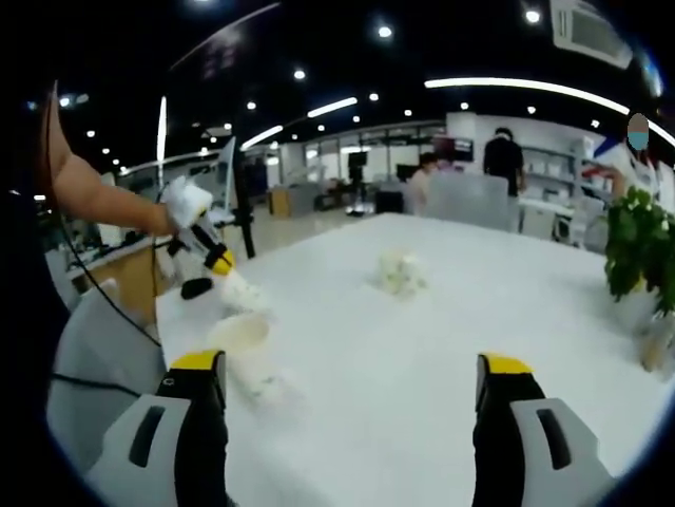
> Say the depth of the big white table at 444,339. Report lengths in cm.
31
> Say the depth of point 448,157. Report lengths in cm.
263
> Say the depth of the tripod stand at 242,195. Report lengths in cm.
75
> Say the depth of point 250,145. Report lengths in cm.
507
> Say the depth of point 305,194. Report lengths in cm.
545
> Say the depth of point 307,135. Report lengths in cm.
535
> What's the camera depth reading for point 471,168 (cm)?
262
> Measure the tripod stand at 242,195 to the big white table at 444,339, straight line. Report lengths in cm.
78
